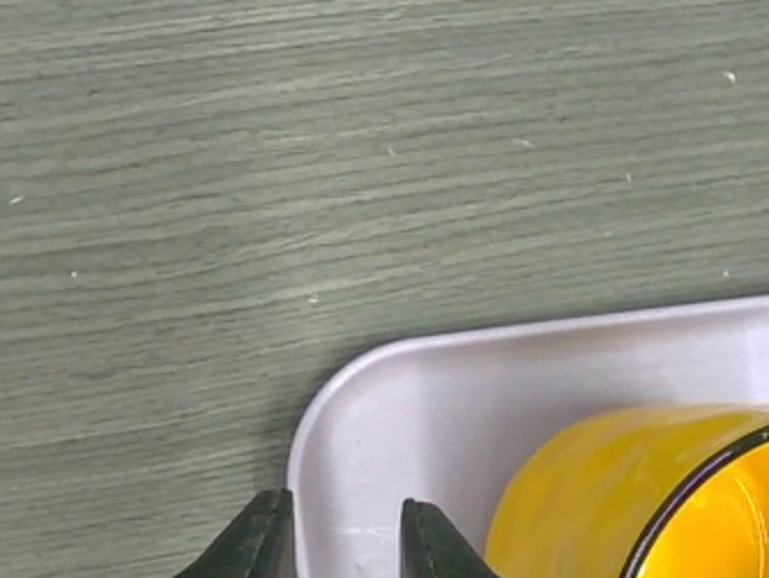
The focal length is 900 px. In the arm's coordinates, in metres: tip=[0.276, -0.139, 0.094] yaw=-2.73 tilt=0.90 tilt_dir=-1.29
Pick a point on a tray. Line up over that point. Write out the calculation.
Tray: at (434, 420)
Where the gripper would land: (296, 486)
Error right in the image ≈ 0.035 m
Error up in the image ≈ 0.016 m
Image right, in the arm's axes = (cos(yaw), sin(yaw)) = (cos(-2.73), sin(-2.73)) = (-0.916, -0.400)
Image up, in the arm's axes = (-sin(yaw), cos(yaw)) = (0.400, -0.916)
Move = error right · image right + error up · image up = 0.035 · (-0.916, -0.400) + 0.016 · (0.400, -0.916) = (-0.026, -0.029) m
New position = tip + move = (0.276, -0.139) + (-0.026, -0.029) = (0.250, -0.168) m
Length of the move = √((-0.026)² + (-0.029)²) = 0.039 m
Lined up already (within 0.02 m)? 0.039 ≥ 0.02, so no
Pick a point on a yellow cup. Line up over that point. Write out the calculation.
Yellow cup: at (756, 526)
Where the gripper would land: (296, 486)
Error right in the image ≈ 0.119 m
Error up in the image ≈ -0.010 m
Image right, in the arm's axes = (cos(yaw), sin(yaw)) = (cos(-2.73), sin(-2.73)) = (-0.916, -0.400)
Image up, in the arm's axes = (-sin(yaw), cos(yaw)) = (0.400, -0.916)
Move = error right · image right + error up · image up = 0.119 · (-0.916, -0.400) + (-0.010) · (0.400, -0.916) = (-0.113, -0.038) m
New position = tip + move = (0.276, -0.139) + (-0.113, -0.038) = (0.163, -0.177) m
Length of the move = √((-0.113)² + (-0.038)²) = 0.119 m
Lined up already (within 0.02 m)? 0.119 ≥ 0.02, so no
